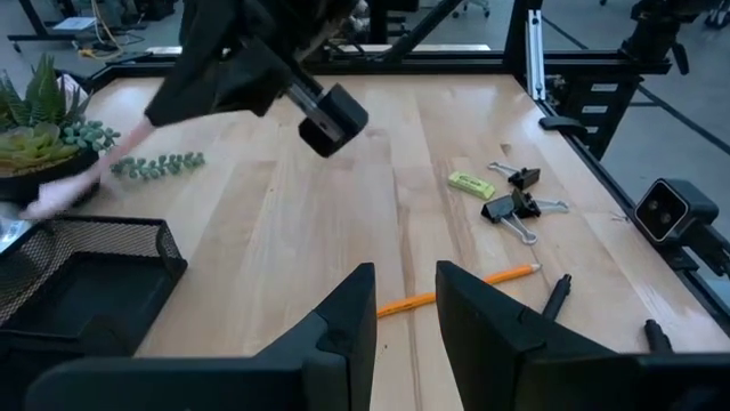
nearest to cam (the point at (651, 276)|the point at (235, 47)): The point at (235, 47).
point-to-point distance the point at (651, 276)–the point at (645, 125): 254.1 cm.
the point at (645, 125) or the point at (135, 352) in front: The point at (135, 352).
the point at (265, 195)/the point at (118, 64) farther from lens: The point at (118, 64).
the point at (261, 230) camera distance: 35.5 cm.
